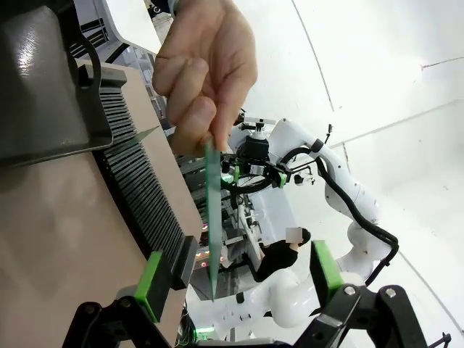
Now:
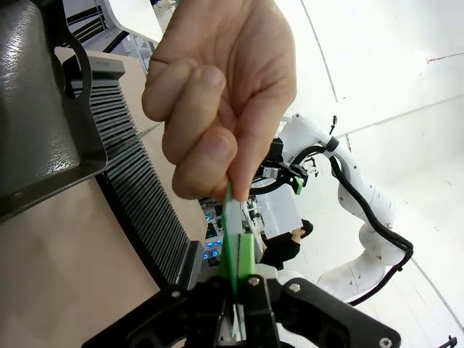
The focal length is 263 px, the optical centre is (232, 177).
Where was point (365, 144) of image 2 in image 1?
[361, 152]
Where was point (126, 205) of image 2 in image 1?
[127, 196]
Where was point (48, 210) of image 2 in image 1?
[59, 194]
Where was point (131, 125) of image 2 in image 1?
[132, 129]
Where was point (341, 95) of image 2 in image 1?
[337, 104]
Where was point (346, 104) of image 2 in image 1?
[343, 113]
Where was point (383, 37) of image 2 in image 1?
[377, 45]
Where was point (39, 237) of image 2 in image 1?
[51, 215]
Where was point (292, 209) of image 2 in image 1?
[289, 215]
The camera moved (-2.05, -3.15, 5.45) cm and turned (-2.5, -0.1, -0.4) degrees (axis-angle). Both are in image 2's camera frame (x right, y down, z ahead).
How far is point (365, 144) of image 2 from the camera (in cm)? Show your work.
Same point in image 1: (361, 152)
Lens distortion: too large to triangulate
Depth ≈ 417.8 cm
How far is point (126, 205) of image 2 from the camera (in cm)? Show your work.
Same point in image 1: (127, 196)
Lens distortion: too large to triangulate
Depth ≈ 41.1 cm
